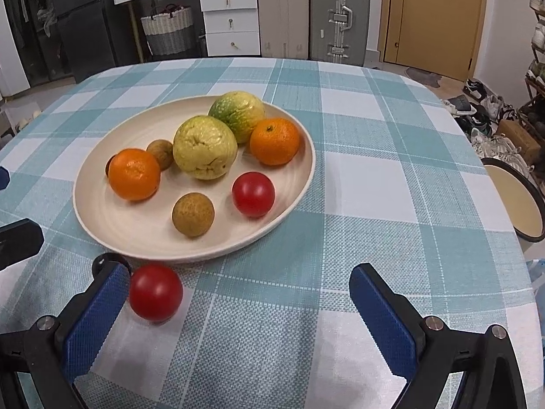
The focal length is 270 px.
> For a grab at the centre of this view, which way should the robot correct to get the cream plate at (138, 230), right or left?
left
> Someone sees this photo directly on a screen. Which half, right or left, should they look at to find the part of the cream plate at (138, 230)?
left
